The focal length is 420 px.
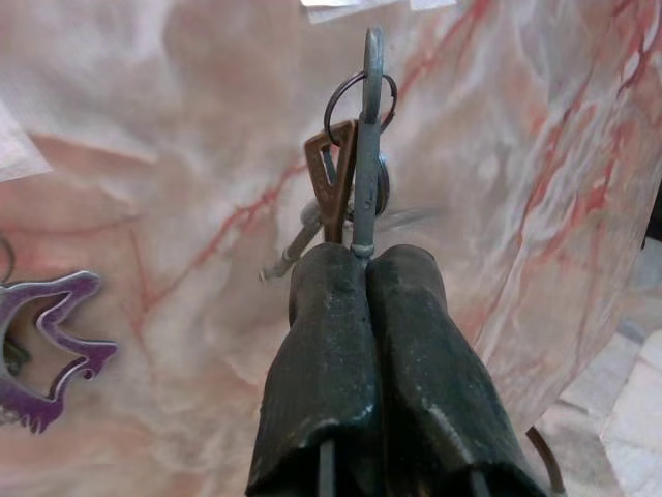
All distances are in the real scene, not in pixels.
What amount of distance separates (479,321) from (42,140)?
37.1 centimetres

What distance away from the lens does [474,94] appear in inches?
11.03

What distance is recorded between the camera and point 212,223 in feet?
0.675

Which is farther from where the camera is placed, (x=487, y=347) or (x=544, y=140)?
(x=487, y=347)

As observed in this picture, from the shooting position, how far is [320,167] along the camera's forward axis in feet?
0.375

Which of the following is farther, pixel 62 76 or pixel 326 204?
pixel 62 76

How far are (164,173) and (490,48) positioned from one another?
22.5 cm

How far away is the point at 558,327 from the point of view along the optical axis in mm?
535

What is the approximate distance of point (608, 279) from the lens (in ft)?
1.938

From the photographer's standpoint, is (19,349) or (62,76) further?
(19,349)

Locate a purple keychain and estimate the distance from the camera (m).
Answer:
(55,340), 0.179 m

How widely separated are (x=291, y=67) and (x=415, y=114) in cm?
9.1

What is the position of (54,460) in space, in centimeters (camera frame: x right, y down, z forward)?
(-13.7, 10.2, 20.5)

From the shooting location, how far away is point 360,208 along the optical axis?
0.097 m

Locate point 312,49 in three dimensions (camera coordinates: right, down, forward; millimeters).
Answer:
(-9, -99, 200)

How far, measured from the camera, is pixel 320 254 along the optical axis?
9.2 cm

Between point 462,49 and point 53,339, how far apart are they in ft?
0.897

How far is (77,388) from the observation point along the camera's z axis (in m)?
0.194
